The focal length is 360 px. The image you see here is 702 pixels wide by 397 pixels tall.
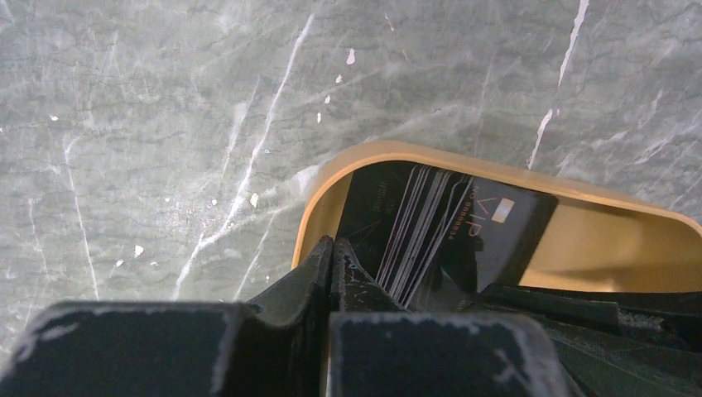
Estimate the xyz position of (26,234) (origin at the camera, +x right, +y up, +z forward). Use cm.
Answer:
(-16.3, -1.7, 17.8)

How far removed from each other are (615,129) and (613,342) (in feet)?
0.381

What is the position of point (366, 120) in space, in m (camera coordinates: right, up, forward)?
(0.008, 0.038, 0.170)

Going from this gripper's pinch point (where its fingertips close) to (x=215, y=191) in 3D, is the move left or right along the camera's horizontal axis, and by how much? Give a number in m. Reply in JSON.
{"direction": "left", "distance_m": 0.061}

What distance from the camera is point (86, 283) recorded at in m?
0.189

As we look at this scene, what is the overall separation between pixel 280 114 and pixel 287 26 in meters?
0.038

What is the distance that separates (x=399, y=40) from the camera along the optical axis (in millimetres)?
160

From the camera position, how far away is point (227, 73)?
0.159 metres

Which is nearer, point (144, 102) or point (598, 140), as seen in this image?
point (144, 102)

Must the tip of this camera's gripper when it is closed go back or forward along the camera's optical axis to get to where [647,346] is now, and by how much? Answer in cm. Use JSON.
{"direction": "back", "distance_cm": 3.8}

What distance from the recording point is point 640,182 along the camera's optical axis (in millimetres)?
191

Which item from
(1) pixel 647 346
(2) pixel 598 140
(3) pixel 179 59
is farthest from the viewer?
(2) pixel 598 140

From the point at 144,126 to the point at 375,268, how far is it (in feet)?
0.420

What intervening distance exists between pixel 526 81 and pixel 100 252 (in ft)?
0.755

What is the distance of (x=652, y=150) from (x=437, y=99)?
0.120m

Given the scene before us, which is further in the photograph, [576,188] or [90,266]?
[90,266]

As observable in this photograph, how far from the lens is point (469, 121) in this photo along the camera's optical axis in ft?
0.571

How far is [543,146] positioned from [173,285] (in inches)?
8.19

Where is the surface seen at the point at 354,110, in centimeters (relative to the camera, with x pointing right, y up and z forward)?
(0.2, 4.3, 16.9)

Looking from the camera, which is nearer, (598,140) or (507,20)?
(507,20)

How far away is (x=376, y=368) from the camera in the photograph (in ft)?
0.101

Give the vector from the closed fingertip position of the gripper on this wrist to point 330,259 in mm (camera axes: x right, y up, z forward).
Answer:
(0, -1, -35)

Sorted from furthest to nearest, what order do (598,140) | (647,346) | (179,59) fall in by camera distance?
(598,140) → (179,59) → (647,346)

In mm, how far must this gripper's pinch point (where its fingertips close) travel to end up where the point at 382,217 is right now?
33

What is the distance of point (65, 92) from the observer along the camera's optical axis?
158 mm

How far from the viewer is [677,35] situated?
0.167 metres

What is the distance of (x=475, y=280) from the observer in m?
0.188
